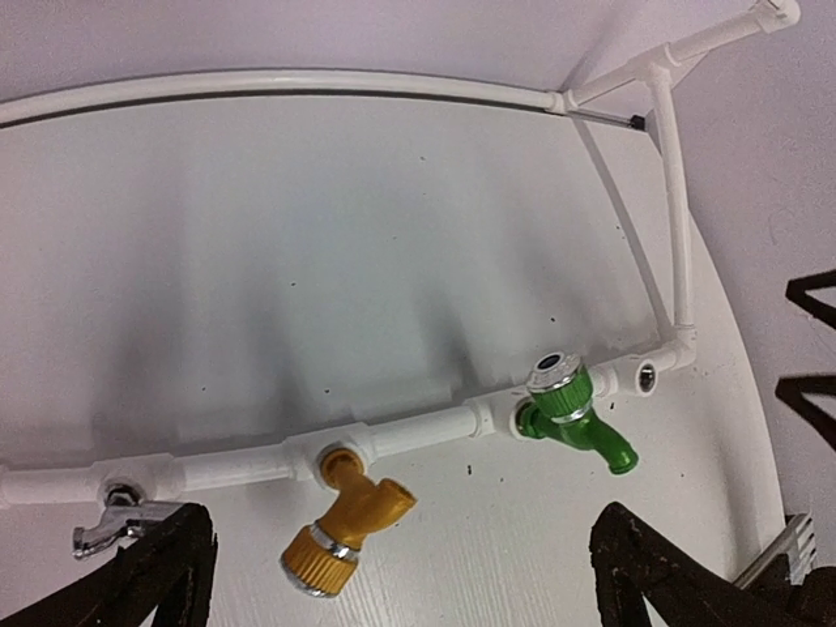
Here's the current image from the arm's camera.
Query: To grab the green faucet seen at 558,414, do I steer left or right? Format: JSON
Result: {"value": "right"}
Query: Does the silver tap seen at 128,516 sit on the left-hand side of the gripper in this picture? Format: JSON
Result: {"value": true}
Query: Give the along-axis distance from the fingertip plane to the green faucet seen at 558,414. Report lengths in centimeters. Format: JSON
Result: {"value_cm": 14.2}
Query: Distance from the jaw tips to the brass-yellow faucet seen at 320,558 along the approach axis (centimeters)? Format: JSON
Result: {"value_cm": 6.5}
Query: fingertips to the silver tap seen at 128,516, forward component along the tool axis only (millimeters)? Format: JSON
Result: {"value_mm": 69}
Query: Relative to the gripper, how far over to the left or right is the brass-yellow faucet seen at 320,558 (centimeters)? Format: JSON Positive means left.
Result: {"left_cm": 4.5}
